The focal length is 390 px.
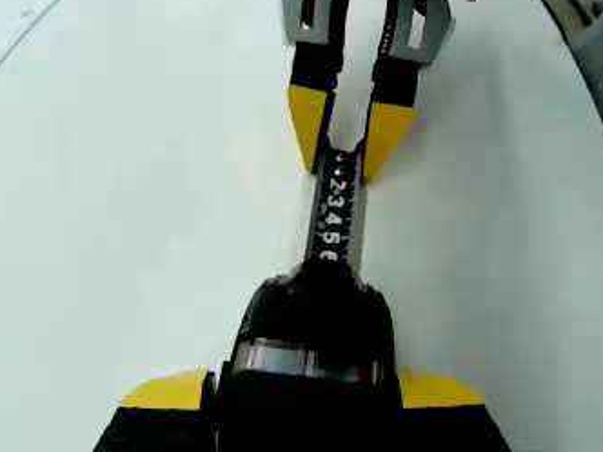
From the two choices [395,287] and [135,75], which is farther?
[135,75]

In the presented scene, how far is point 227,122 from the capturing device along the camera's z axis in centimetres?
23.7

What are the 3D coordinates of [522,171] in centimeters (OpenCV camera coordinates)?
(13.9, -3.2, 21.3)

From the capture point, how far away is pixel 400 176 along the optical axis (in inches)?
8.42

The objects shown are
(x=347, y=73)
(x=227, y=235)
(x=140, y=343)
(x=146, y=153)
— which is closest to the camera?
(x=140, y=343)

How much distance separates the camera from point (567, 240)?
190 mm

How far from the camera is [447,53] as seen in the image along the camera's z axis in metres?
0.266

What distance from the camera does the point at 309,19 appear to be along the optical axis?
172mm

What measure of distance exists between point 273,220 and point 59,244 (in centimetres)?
13.3

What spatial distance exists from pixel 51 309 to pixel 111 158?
10.4 cm

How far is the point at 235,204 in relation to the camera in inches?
8.24

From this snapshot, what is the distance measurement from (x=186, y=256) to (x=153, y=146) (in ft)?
0.271

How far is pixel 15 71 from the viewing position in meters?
0.289

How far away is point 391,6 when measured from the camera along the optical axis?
0.165 meters

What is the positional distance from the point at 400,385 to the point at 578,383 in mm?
138

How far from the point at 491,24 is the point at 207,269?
319 millimetres

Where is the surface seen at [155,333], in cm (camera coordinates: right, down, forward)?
(-7.3, 5.4, 17.7)

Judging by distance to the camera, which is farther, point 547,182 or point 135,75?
point 135,75

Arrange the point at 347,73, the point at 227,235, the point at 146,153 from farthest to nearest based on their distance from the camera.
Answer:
1. the point at 347,73
2. the point at 146,153
3. the point at 227,235

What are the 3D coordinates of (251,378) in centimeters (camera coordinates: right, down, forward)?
(-1.2, 3.6, 8.4)

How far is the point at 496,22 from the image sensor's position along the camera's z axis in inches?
11.43

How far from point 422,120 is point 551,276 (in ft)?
0.416

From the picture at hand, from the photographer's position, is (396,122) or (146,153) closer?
(396,122)
